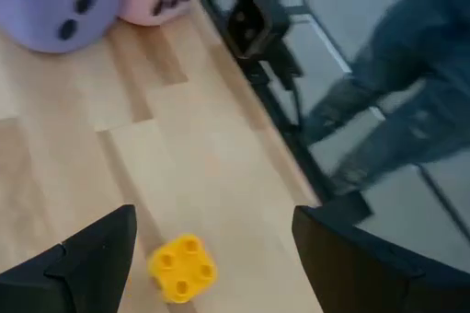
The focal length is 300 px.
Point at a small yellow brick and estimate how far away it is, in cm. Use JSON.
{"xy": [182, 267], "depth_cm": 16.4}
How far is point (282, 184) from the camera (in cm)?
23.4
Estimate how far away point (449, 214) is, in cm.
146.0
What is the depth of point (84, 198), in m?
0.186
